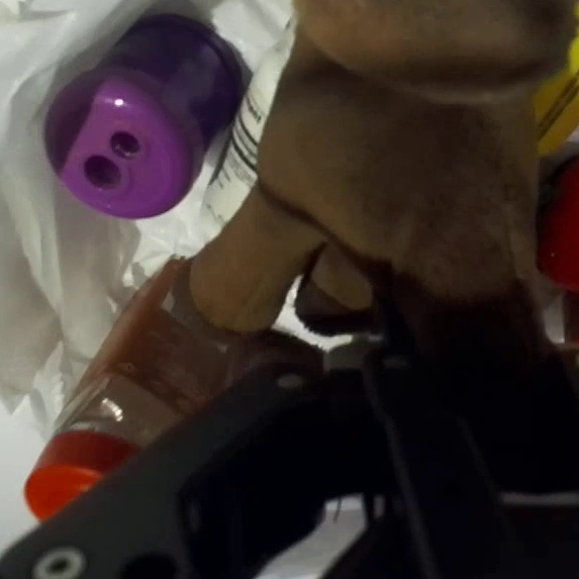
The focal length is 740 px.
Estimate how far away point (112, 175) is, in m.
0.21
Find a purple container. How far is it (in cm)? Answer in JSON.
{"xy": [137, 117], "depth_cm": 19.8}
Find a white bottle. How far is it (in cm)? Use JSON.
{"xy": [236, 171], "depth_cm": 22.2}
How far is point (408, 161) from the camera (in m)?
0.13
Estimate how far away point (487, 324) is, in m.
0.13
